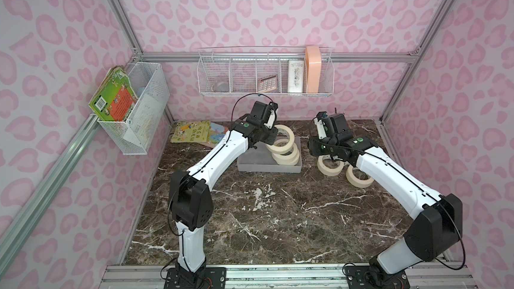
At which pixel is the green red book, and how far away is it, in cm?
(113, 99), 73.0 cm
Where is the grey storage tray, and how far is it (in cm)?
(258, 158), 106.5 cm
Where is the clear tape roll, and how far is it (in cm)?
(221, 84), 95.1 cm
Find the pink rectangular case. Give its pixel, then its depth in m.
(313, 54), 0.831 m
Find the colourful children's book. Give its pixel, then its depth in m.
(208, 133), 1.162 m
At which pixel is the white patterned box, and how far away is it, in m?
(295, 68), 0.939 m
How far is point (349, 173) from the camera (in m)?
0.981
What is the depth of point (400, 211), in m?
0.906
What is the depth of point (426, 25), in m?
0.889
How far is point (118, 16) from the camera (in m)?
0.820
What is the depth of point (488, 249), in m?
0.702
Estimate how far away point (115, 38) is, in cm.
82.8
